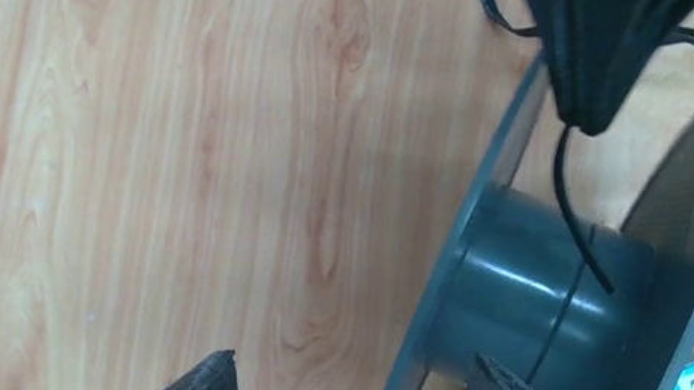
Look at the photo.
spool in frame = yep
